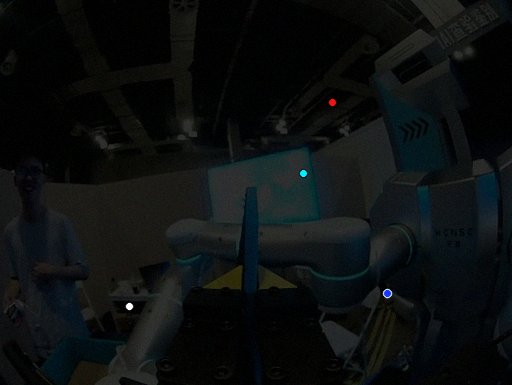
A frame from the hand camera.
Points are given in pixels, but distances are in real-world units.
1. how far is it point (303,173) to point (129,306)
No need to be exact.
7 ft
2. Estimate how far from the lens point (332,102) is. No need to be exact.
20 ft
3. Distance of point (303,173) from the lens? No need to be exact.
6 ft
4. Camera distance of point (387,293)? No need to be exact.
6 ft
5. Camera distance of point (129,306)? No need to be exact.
5 ft
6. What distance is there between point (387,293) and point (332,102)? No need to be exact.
20 ft
